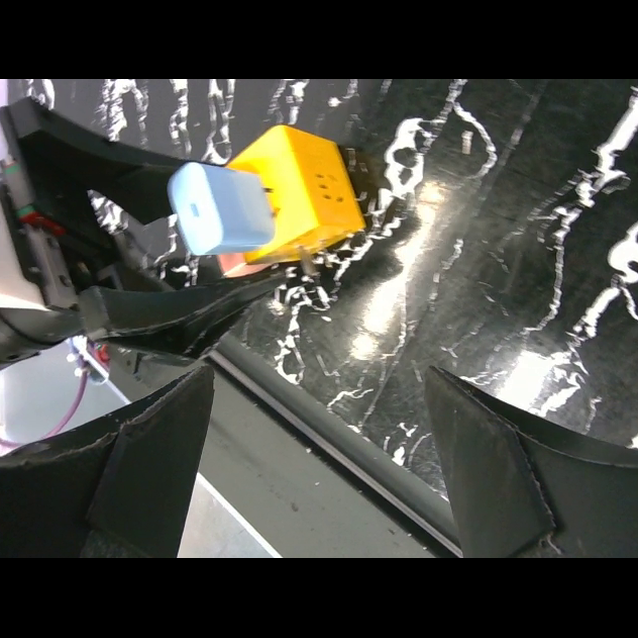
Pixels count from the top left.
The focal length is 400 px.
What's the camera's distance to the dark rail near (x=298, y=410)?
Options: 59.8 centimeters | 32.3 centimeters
32.3 centimeters
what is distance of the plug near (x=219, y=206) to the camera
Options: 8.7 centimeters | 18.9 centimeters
18.9 centimeters
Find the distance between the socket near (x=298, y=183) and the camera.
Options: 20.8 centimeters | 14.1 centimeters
20.8 centimeters
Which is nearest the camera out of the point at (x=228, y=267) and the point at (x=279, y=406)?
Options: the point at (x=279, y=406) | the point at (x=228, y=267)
the point at (x=228, y=267)
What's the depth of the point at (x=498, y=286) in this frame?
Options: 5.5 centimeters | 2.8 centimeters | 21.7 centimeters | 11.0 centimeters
21.7 centimeters
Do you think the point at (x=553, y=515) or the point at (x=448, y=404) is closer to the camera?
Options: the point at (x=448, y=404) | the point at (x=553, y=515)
the point at (x=553, y=515)
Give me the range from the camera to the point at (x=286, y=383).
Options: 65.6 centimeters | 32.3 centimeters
32.3 centimeters
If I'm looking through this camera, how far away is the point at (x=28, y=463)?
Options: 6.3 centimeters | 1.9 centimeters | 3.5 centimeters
6.3 centimeters
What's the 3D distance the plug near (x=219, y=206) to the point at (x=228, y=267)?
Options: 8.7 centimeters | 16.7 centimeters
8.7 centimeters
